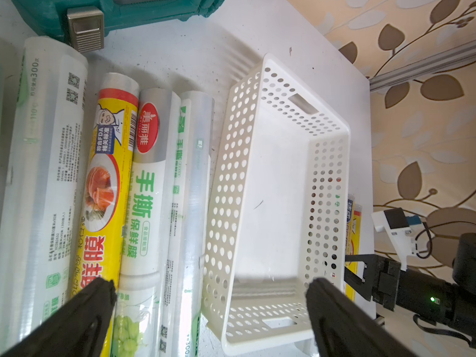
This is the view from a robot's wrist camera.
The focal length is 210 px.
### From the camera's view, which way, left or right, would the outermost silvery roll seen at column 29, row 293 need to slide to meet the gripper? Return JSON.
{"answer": "right"}

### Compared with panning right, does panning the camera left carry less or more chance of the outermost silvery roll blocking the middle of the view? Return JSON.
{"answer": "more"}

